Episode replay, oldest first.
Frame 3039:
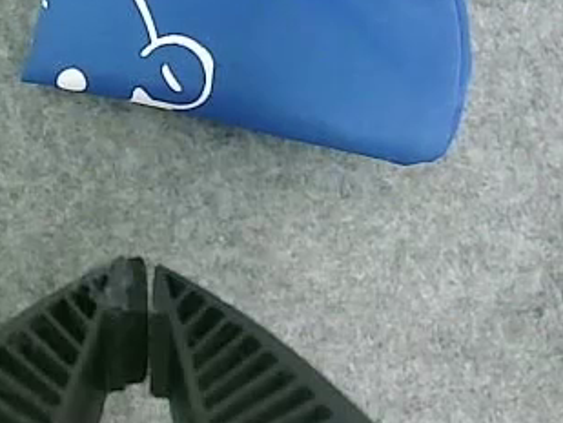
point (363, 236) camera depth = 13 inches
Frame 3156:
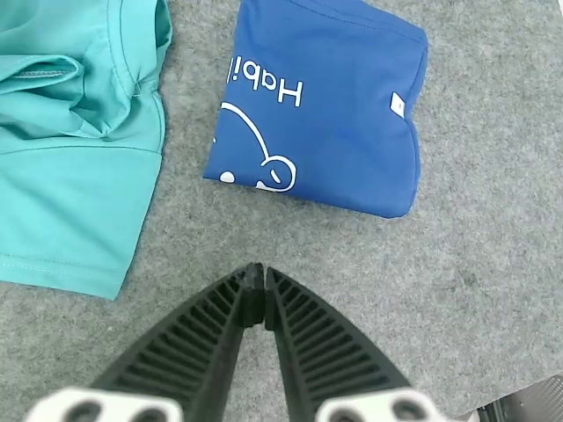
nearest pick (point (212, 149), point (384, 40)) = Point (212, 149)
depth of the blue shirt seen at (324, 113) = 12 inches
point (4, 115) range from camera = 10 inches
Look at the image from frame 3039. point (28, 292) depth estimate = 11 inches
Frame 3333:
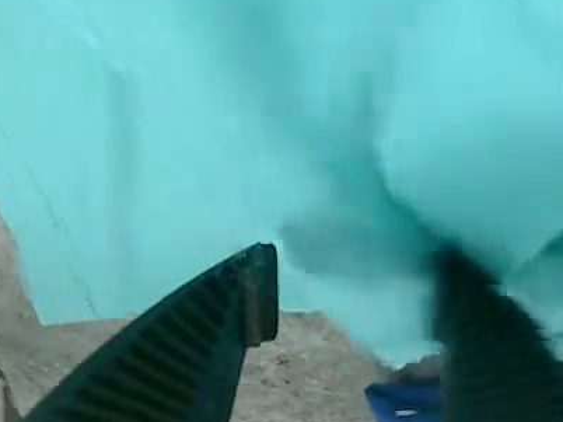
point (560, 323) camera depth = 5 inches
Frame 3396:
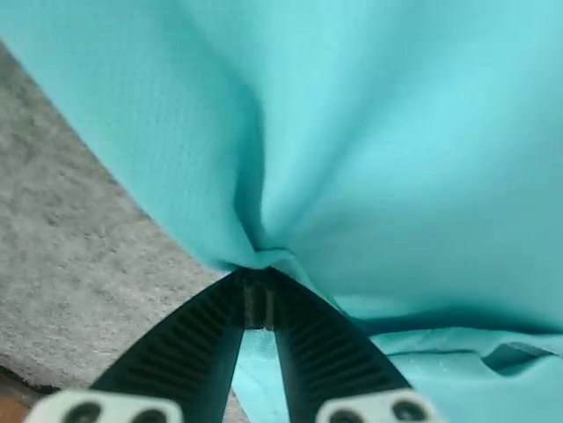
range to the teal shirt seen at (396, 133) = 3 inches
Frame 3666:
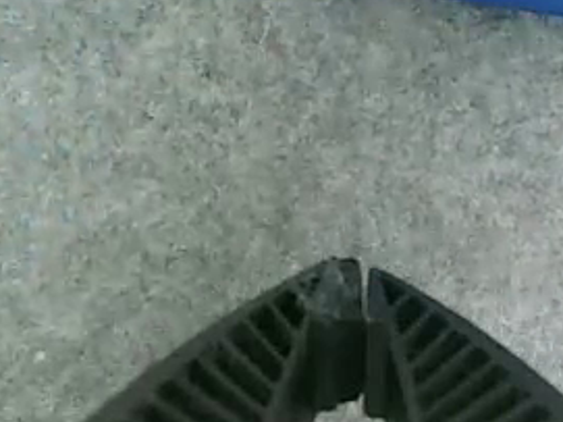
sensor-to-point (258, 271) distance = 11 inches
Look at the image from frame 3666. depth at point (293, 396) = 5 inches
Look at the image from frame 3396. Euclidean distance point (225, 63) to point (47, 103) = 2 inches
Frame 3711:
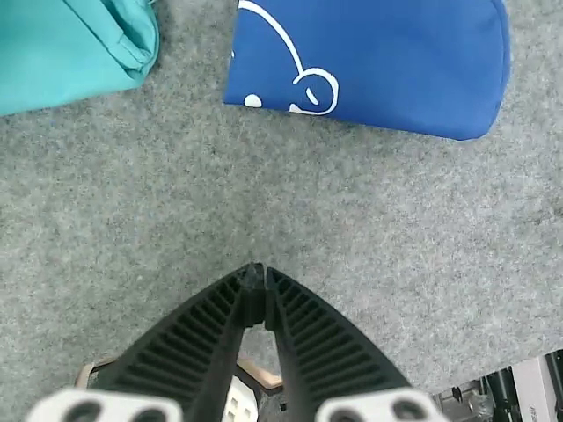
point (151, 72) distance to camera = 9 inches
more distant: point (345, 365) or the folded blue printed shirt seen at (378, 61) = The folded blue printed shirt seen at (378, 61)
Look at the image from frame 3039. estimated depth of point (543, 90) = 14 inches
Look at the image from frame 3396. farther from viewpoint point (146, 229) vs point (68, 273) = Point (68, 273)
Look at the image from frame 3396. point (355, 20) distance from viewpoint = 3 inches
